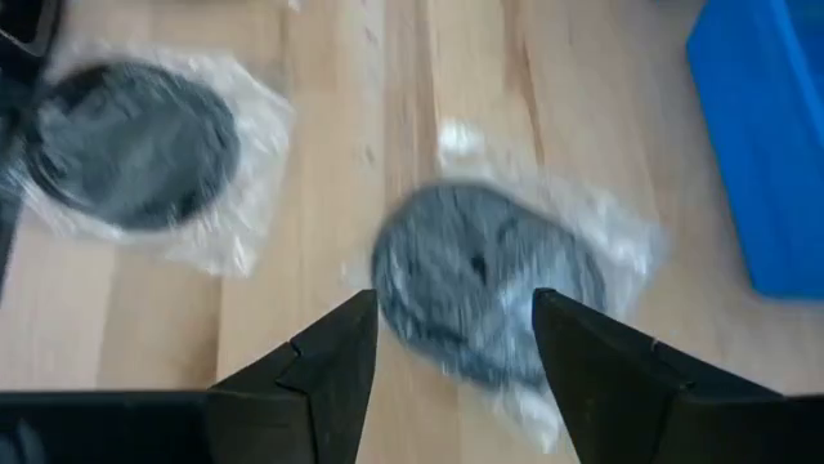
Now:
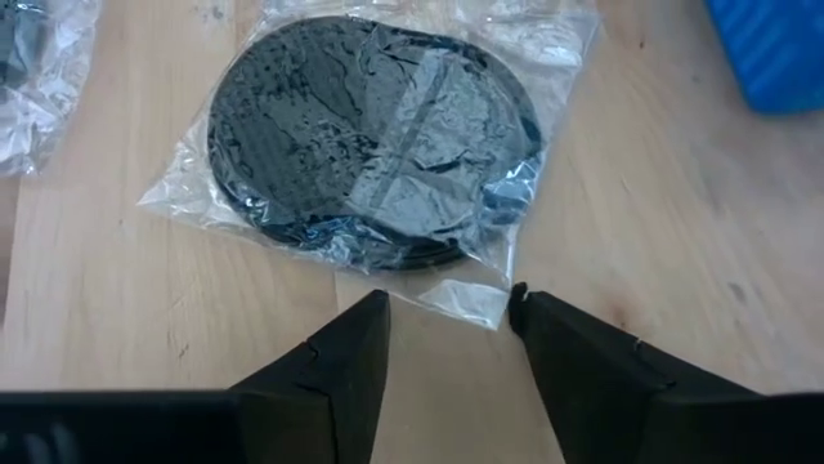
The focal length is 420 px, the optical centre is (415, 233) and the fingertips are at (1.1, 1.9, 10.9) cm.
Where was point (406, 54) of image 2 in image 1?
[528, 239]
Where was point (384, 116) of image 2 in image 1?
[506, 280]
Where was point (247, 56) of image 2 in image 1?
[408, 211]
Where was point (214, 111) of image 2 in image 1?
[380, 245]
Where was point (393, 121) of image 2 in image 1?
[512, 286]
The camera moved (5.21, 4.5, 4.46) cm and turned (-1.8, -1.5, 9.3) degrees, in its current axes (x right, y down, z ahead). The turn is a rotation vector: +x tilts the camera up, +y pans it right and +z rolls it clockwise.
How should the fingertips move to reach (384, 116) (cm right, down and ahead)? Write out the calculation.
Match in image 1: (506, 280)
Lens distortion: small
Without the rotation = (506, 280) rotated by (1.8, 1.5, -9.3) degrees = (523, 251)
Parallax in x = 523 - 384 = 139 px
Pixels from centre = 523 - 415 = 108 px
Depth = (focal length * move right - pixels from centre * move ahead) / parallax = (420 * 5.21 - 108 * 4.46) / 139 = (2188.2 - 481.68) / 139 = 1706.52 / 139 = 12.3 cm
Right of the camera = (x - centre x) * depth / focal length = (384 - 415) * 12.3 / 420 = -0.9 cm
Down from the camera = (y - centre y) * depth / focal length = (116 - 233) * 12.3 / 420 = -3.4 cm
Offset = (right, down, depth) - fingertips = (-0.9, -3.4, 12.3) - (1.1, 1.9, 10.9) = (-2.0, -5.3, 1.4) cm
Between the fingers? no
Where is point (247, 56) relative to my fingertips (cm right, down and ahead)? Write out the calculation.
Match in image 1: (408, 211)
Lens distortion: small
Without the rotation = (408, 211) rotated by (1.8, 1.5, -9.3) degrees = (414, 198)
Parallax in x = 414 - 247 = 167 px
Pixels from centre = 414 - 415 = -1 px
Depth = (focal length * move right - pixels from centre * move ahead) / parallax = (420 * 5.21 - (-1) * 4.46) / 167 = (2188.2 - (-4.46)) / 167 = 2192.66 / 167 = 13.1 cm
Right of the camera = (x - centre x) * depth / focal length = (247 - 415) * 13.1 / 420 = -5.2 cm
Down from the camera = (y - centre y) * depth / focal length = (56 - 233) * 13.1 / 420 = -5.5 cm
Offset = (right, down, depth) - fingertips = (-5.2, -5.5, 13.1) - (1.1, 1.9, 10.9) = (-6.3, -7.4, 2.2) cm
Between the fingers? no
